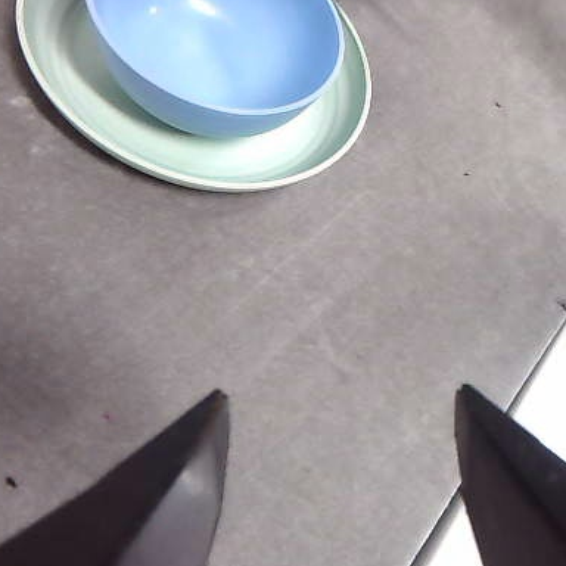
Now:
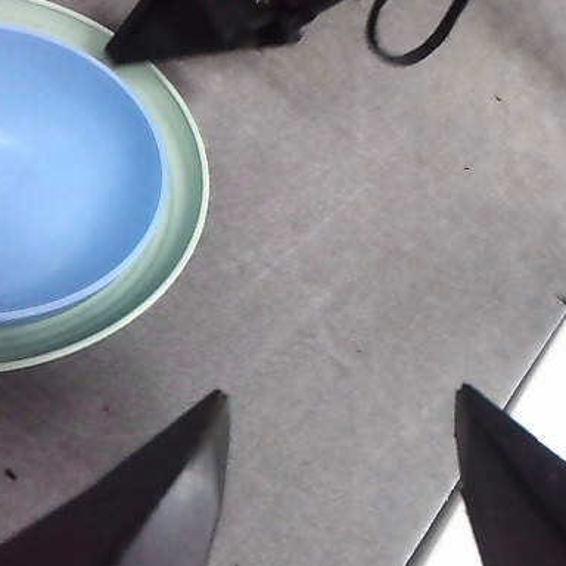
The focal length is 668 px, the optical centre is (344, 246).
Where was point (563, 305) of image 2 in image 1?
[564, 311]
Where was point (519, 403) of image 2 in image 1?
[519, 408]
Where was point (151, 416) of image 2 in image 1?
[151, 423]
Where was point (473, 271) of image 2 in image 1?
[474, 277]
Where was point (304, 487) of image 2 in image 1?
[304, 494]
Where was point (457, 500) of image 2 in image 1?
[458, 505]
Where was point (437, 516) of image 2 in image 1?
[437, 523]
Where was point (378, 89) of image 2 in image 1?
[377, 95]
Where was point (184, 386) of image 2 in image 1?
[185, 394]
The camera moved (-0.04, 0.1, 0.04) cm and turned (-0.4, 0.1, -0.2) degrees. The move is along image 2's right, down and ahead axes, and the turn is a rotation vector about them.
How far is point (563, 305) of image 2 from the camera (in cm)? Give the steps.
Same point in image 1: (564, 311)
Lens distortion: small
Corrected for the turn = (564, 311) rotated by (0.4, -0.1, 0.2) degrees = (562, 307)
Disparity in y = 307 - 305 = 2 px, too small to triangulate
Depth by eye ≈ 42.7 cm
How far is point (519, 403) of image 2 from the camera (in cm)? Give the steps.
Same point in image 1: (519, 408)
Lens distortion: small
Corrected for the turn = (519, 408) rotated by (0.4, -0.1, 0.2) degrees = (517, 404)
Disparity in x = 517 - 519 = -2 px, too small to triangulate
Depth by eye ≈ 38.1 cm
